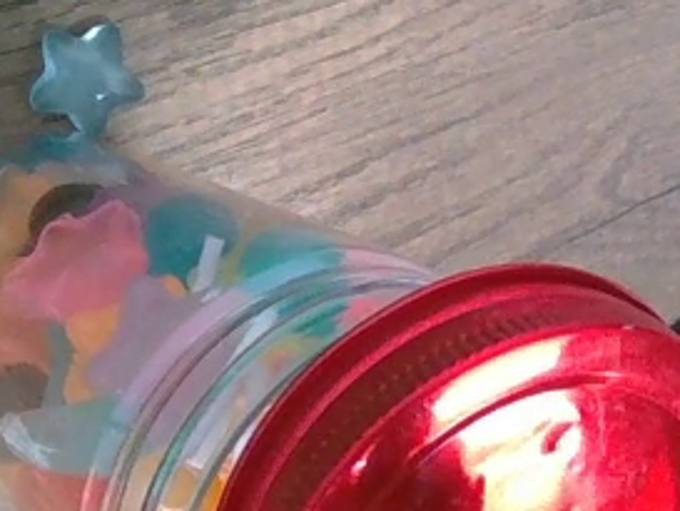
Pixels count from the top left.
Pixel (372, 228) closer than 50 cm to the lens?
Yes

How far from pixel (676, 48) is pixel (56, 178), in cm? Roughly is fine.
The distance is about 21 cm.

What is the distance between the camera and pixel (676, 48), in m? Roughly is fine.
Estimated at 0.30 m.

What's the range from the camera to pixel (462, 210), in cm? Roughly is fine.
That's 27 cm.

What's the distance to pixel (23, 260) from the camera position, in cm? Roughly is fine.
Around 15 cm.

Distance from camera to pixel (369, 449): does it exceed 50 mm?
Yes

